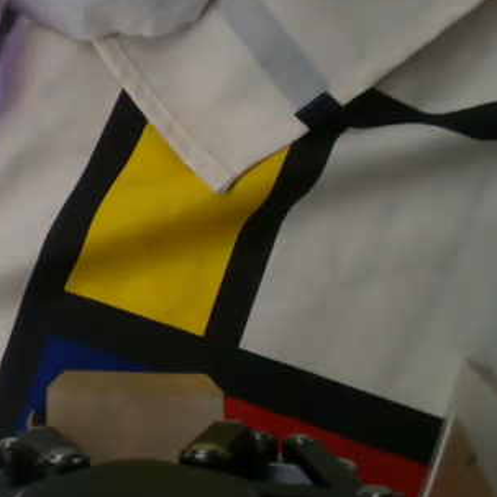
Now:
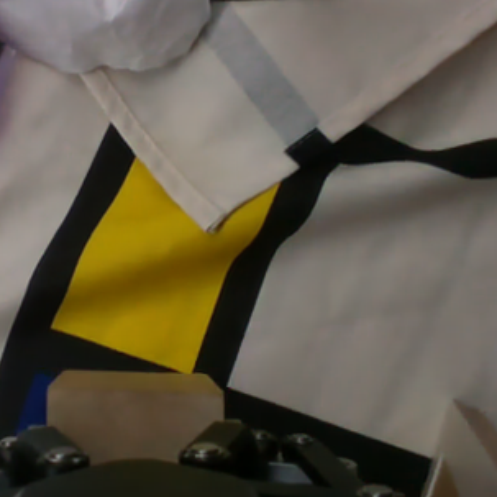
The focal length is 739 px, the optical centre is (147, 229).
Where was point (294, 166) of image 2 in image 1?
[304, 129]
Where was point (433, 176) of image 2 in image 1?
[442, 138]
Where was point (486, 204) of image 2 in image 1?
[494, 167]
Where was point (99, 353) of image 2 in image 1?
[112, 315]
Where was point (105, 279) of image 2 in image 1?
[118, 241]
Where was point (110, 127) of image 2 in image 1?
[122, 92]
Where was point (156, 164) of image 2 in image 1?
[168, 129]
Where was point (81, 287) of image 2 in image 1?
[94, 249]
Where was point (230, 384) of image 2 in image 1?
[242, 345]
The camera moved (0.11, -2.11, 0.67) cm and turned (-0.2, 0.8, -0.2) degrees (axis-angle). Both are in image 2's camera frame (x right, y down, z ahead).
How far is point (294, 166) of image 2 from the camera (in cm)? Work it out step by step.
Match in image 1: (304, 129)
Lens distortion: small
Without the rotation = (304, 129) rotated by (0.2, -0.8, 0.2) degrees = (294, 127)
Parallax in y = 127 - 166 = -39 px
Pixels from centre = 127 - 229 = -102 px
Depth = (focal length · move down - pixels from centre · move ahead) / parallax = (739 · (-2.11) - (-102) · 0.67) / (-39) = (-1559.29 - (-68.34)) / (-39) = -1490.95 / (-39) = 38.2 cm
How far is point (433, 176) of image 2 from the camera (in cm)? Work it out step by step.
Match in image 1: (442, 138)
Lens distortion: small
Without the rotation = (442, 138) rotated by (0.2, -0.8, 0.2) degrees = (431, 137)
Parallax in y = 137 - 176 = -39 px
Pixels from centre = 137 - 229 = -92 px
Depth = (focal length · move down - pixels from centre · move ahead) / parallax = (739 · (-2.11) - (-92) · 0.67) / (-39) = (-1559.29 - (-61.64)) / (-39) = -1497.65 / (-39) = 38.4 cm
